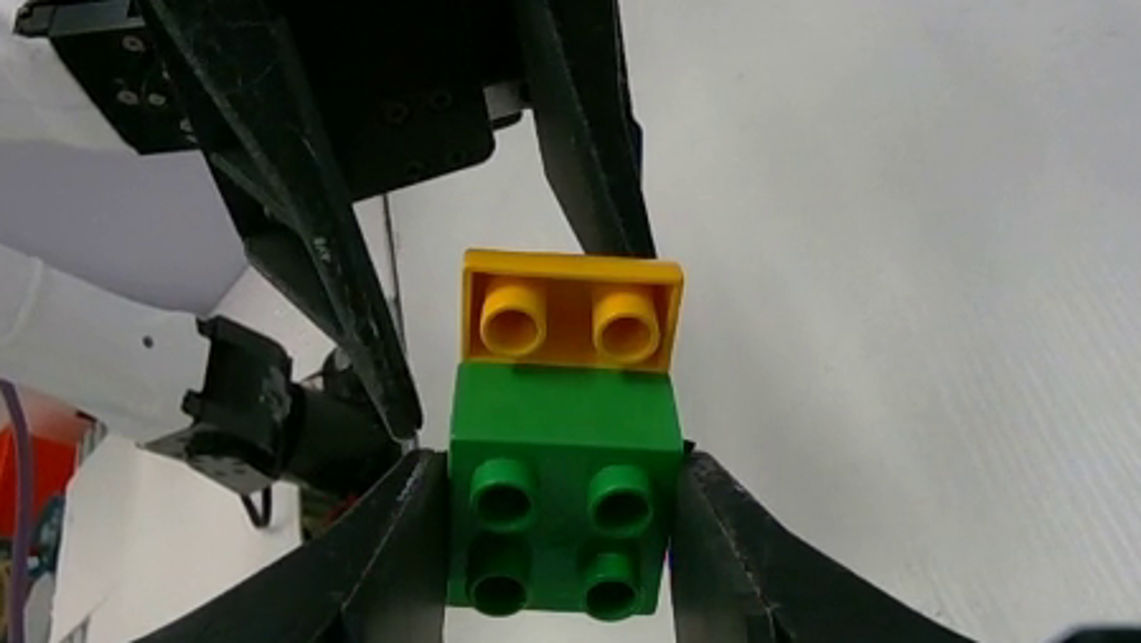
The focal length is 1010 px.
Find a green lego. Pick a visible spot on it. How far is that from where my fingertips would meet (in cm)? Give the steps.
Where the fingertips would meet: at (558, 469), depth ≈ 14.9 cm
Green lego: at (562, 453), depth ≈ 13.4 cm
Forward = object depth - fingertip depth = 13.4 - 14.9 = -1.5 cm
Right of the fingertips ≈ 0.1 cm
Down from the fingertips ≈ -0.4 cm
Straight-line distance = sqrt(forward^2 + right^2 + down^2) = sqrt((-1.5)^2 + 0.1^2 + (-0.4)^2) = 1.6 cm
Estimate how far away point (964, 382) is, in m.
0.37
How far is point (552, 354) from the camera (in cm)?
14.7
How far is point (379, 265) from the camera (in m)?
0.74
